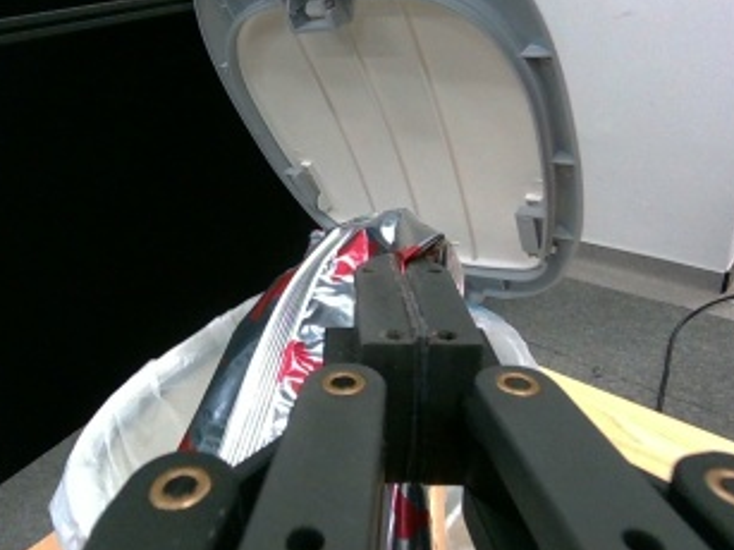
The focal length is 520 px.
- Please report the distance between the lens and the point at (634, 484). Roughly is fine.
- 5 centimeters.
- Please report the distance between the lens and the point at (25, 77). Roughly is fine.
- 92 centimeters.
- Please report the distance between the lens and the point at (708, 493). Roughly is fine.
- 5 centimeters.
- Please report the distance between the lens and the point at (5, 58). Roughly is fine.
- 89 centimeters.
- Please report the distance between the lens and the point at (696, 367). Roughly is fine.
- 138 centimeters.
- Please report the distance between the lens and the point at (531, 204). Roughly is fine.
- 23 centimeters.
